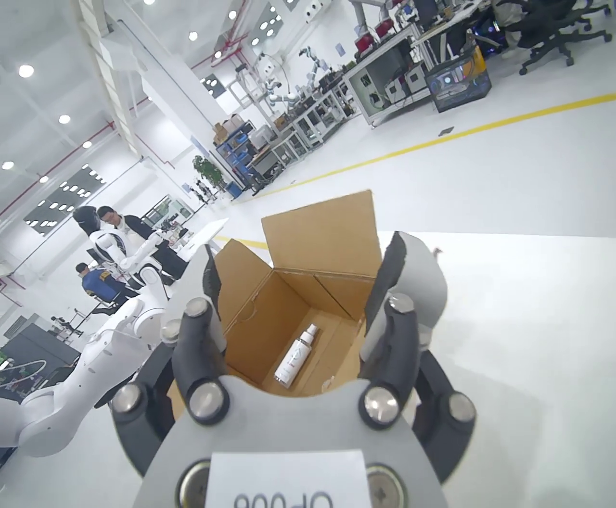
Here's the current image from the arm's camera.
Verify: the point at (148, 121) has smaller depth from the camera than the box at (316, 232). No.
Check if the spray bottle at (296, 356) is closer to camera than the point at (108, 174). Yes.
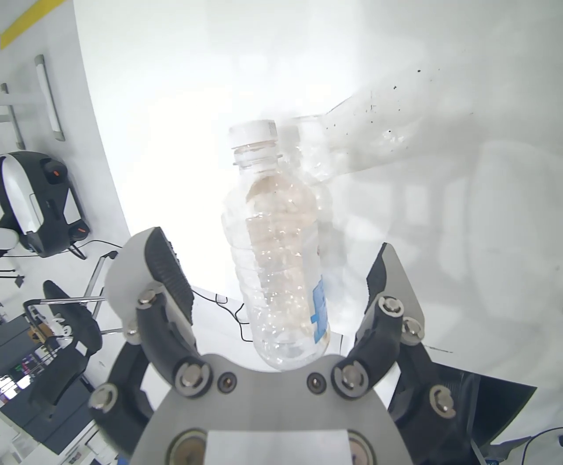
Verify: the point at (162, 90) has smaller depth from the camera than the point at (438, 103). No.
